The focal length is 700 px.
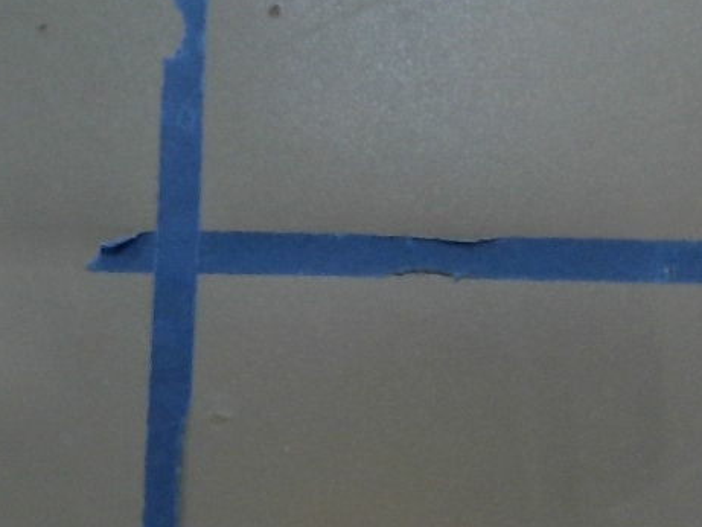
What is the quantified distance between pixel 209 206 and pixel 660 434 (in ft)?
0.369

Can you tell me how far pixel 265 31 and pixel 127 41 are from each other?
3.2 cm

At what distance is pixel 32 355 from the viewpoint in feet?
0.511

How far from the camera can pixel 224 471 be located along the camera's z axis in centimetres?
15.4

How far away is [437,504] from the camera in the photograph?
0.153m

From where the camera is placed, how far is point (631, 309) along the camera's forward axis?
0.522 ft

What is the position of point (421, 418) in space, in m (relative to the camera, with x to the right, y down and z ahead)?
(0.016, 0.034, 0.155)

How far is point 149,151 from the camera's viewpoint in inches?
6.35

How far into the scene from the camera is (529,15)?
0.546 ft

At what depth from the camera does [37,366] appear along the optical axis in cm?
15.5

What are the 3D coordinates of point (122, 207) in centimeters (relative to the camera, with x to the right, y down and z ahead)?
(-5.2, -1.3, 16.0)

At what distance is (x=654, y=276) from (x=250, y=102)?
0.099 m

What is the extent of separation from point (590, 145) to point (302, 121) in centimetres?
6.6

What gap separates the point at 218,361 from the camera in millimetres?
156

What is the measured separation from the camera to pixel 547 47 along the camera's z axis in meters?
0.166

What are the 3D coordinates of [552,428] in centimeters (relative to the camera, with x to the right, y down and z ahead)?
(4.4, 3.7, 15.6)

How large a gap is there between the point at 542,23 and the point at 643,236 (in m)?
0.054

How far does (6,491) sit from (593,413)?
0.431ft
